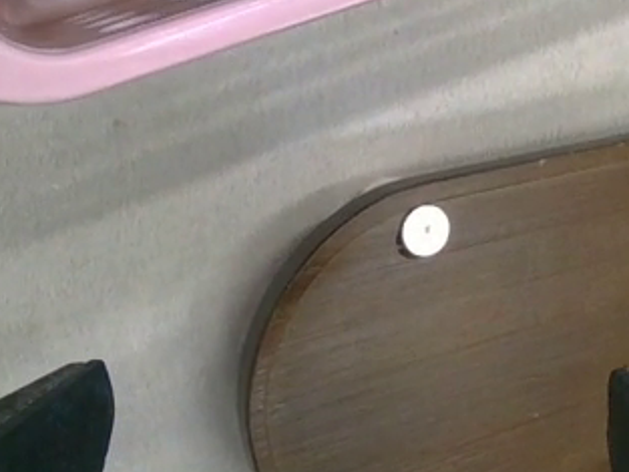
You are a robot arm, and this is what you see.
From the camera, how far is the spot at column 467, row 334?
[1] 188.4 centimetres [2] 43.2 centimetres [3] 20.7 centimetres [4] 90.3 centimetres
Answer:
3
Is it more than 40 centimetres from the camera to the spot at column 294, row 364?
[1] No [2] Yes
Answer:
1
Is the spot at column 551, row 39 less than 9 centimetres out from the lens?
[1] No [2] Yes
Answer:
1
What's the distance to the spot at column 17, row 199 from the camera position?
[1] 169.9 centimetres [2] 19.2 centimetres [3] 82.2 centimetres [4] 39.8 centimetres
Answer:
2
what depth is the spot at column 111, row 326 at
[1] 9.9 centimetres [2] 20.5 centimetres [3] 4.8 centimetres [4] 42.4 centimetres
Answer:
2
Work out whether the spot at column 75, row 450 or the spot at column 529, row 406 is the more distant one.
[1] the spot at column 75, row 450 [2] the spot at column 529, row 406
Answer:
2
